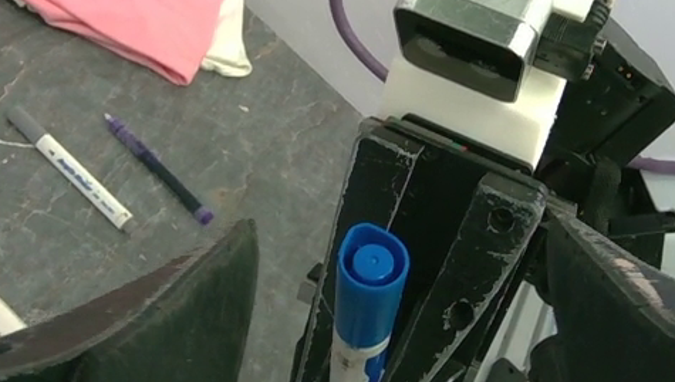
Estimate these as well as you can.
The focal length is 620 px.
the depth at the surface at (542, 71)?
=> about 7.6 in
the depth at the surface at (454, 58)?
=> about 7.3 in
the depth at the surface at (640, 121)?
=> about 10.0 in
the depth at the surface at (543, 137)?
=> about 7.9 in
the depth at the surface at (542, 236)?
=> about 7.8 in
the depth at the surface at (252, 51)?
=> about 27.0 in
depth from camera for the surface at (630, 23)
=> about 23.1 in
